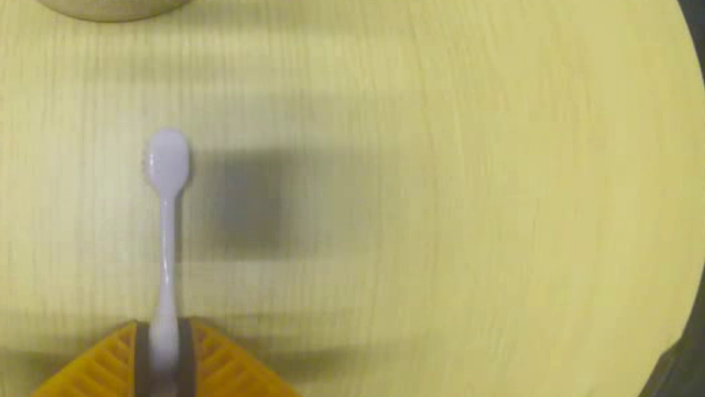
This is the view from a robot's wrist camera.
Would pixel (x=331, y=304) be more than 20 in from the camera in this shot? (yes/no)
No
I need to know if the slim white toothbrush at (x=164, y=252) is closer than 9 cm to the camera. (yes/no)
No
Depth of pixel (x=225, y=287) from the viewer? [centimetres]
I'd say 15.3 cm.
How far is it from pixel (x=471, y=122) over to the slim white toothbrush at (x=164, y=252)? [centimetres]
Around 14.3 cm.
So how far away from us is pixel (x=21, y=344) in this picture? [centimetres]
12.3 cm or so.
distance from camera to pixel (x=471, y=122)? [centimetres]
Depth: 19.2 cm.
